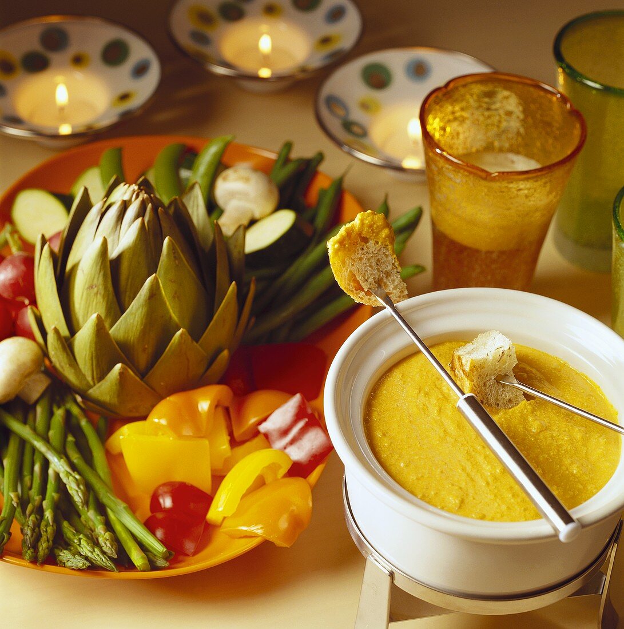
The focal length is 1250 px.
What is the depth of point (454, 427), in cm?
58.1
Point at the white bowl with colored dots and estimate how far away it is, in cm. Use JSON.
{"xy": [388, 103], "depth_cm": 91.8}
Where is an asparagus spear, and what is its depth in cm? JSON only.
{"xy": [107, 479], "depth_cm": 67.0}
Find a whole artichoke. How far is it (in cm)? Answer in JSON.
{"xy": [139, 298], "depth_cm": 66.0}
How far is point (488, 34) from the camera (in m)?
1.038
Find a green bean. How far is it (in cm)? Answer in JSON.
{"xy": [336, 310], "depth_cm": 75.6}
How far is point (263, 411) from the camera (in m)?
0.695
